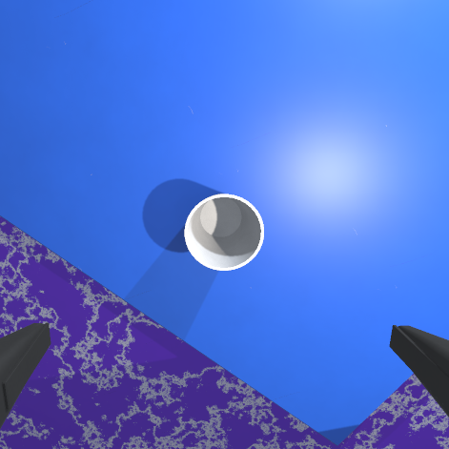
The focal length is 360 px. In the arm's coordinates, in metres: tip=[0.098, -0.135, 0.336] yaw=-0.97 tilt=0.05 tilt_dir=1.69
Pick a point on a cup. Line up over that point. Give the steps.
Cup: pixel (224, 232)
Going straight down, the gripper lands at: (209, 200)
Gap right in the picture ≈ 0.019 m
Gap up in the picture ≈ -0.046 m
Picture right, in the arm's axes = (cos(yaw), sin(yaw)) = (cos(-0.97), sin(-0.97)) = (0.565, -0.825)
Picture up, in the arm's axes = (-sin(yaw), cos(yaw)) = (0.825, 0.565)
Move = gap right × picture right + gap up × picture up = 0.019 × (0.565, -0.825) + (-0.046) × (0.825, 0.565) = (-0.027, -0.042) m
Target = tip + move = (0.098, -0.135) + (-0.027, -0.042) = (0.071, -0.177) m
Distance to move = √((-0.027)² + (-0.042)²) = 0.050 m
Already lined up (within 0.02 m)? 0.050 ≥ 0.02, so no
